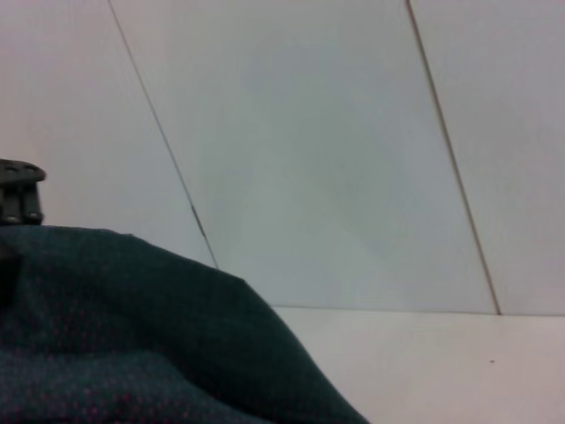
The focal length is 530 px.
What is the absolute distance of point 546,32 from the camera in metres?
0.353

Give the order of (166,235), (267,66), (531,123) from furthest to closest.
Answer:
(166,235), (267,66), (531,123)

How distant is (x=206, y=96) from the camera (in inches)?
22.33

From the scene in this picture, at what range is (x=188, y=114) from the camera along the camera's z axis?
59.4 cm

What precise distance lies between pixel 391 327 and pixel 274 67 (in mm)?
270

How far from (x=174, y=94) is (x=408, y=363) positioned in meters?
0.373

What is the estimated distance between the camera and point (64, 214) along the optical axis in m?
0.855

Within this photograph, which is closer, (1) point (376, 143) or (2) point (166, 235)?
(1) point (376, 143)

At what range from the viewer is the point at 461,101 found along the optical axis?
15.91 inches

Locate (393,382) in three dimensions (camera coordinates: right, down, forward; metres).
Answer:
(0.086, 0.139, 0.443)

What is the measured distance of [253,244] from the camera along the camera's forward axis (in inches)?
24.09

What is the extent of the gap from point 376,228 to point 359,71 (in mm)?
144

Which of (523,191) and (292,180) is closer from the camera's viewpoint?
(523,191)

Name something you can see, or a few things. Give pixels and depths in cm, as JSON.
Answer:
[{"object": "wall", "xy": [310, 132], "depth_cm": 50.3}]

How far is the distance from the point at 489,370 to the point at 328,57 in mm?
282

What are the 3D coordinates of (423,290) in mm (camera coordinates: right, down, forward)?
(125, 70, 495)

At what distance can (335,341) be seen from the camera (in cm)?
54.0

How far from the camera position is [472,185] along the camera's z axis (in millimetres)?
423
